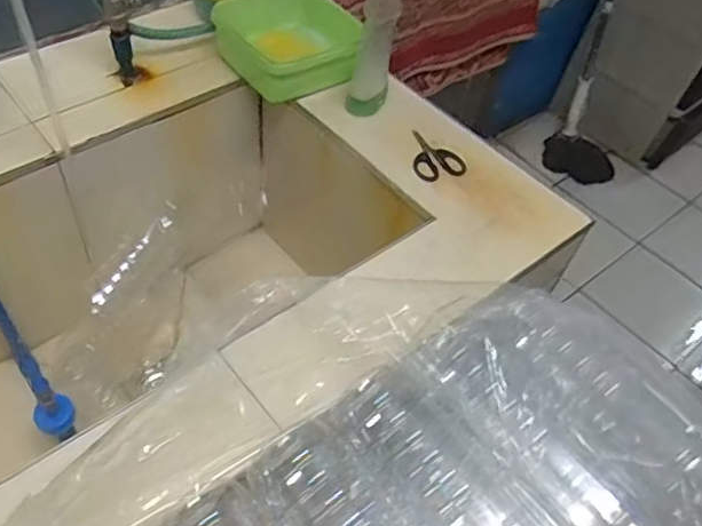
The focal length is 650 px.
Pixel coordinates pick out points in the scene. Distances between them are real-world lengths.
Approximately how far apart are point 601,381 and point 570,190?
85.26 inches

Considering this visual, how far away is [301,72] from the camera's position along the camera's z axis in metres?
0.996

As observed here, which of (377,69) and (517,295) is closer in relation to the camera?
(517,295)

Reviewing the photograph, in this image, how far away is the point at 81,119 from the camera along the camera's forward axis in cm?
98.6

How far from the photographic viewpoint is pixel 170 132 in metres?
0.994

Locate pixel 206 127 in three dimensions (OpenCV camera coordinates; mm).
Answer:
(-239, -224, 1058)

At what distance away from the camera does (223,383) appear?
690mm

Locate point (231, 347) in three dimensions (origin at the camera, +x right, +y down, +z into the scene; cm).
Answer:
(-13.1, 9.2, 70.6)

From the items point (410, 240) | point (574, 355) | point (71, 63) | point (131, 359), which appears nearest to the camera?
point (574, 355)

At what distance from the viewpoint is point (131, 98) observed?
1025 mm

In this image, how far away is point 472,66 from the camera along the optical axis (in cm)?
229.3

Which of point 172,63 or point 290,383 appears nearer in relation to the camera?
point 290,383

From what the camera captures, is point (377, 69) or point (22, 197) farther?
point (377, 69)

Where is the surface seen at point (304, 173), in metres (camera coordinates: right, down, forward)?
(-0.081, -0.152, 1.103)

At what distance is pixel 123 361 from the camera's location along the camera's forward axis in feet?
3.526

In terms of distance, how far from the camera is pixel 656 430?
0.624 metres

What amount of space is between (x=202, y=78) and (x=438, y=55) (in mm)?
1061

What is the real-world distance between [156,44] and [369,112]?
0.369m

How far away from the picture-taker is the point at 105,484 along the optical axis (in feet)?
1.768

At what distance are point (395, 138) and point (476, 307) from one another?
41.2cm

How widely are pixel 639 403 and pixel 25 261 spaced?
858 mm

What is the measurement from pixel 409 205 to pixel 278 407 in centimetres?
37.0

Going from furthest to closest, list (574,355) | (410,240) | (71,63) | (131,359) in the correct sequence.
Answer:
(131,359) → (71,63) → (410,240) → (574,355)
